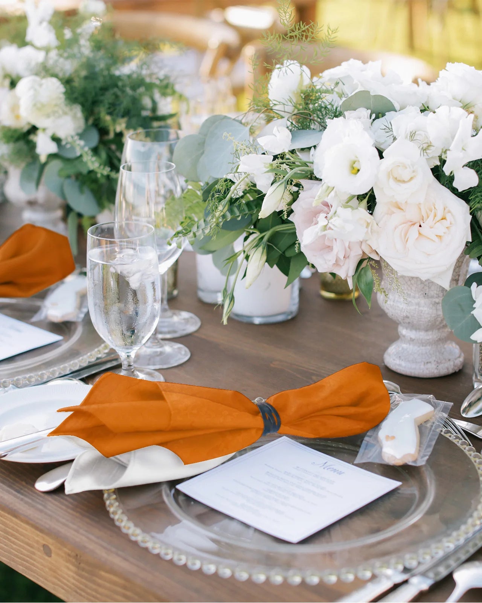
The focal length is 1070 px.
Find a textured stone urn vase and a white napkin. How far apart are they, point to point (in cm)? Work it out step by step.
Textured stone urn vase: pixel (420, 324), depth ≈ 114.1 cm
White napkin: pixel (130, 468), depth ≈ 89.8 cm
Offset in the image plane ≈ 30.8 cm
Depth offset = 114.1 − 89.8 = 24.3 cm
Total distance = √(offset in the image plane² + depth offset²) = √(30.8² + 24.3²) = 39.2 cm
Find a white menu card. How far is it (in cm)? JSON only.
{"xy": [287, 489], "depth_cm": 89.8}
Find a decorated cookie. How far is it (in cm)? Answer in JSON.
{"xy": [403, 431], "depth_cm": 95.2}
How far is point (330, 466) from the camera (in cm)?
93.4
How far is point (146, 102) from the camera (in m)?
1.699
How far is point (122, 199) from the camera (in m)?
1.212
